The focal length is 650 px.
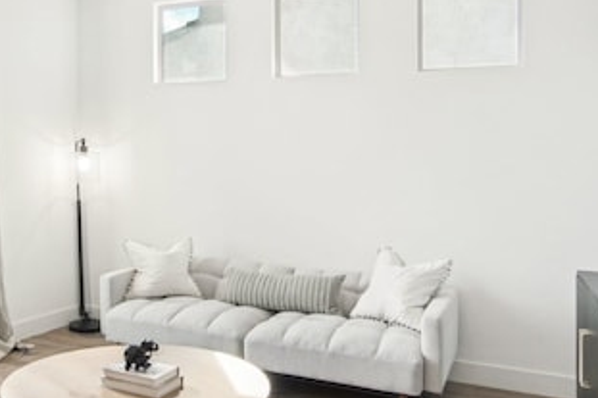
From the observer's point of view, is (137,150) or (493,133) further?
(137,150)

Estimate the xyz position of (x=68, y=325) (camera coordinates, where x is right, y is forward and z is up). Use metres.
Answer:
(-1.76, 4.85, -0.96)

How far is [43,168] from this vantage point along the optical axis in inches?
183

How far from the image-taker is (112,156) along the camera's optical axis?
4880 mm

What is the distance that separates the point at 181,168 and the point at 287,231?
0.92 m

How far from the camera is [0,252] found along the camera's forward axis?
420 cm

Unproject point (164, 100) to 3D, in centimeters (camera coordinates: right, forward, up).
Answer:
(-100, 470, 73)

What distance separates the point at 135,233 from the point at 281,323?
1689 millimetres

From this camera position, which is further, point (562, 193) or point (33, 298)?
point (33, 298)

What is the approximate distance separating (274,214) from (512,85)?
1682mm

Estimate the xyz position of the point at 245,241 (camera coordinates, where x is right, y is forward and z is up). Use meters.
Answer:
(-0.39, 4.54, -0.29)

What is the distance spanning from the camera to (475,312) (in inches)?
159

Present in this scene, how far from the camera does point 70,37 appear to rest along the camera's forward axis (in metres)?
4.85

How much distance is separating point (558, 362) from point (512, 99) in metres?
1.50

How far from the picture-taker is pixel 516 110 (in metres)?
3.91

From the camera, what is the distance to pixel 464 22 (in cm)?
404

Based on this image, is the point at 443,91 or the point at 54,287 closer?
the point at 443,91

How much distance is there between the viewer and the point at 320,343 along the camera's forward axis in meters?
3.43

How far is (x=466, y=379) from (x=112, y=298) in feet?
7.19

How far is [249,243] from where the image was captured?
4525 millimetres

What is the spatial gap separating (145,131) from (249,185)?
940 millimetres
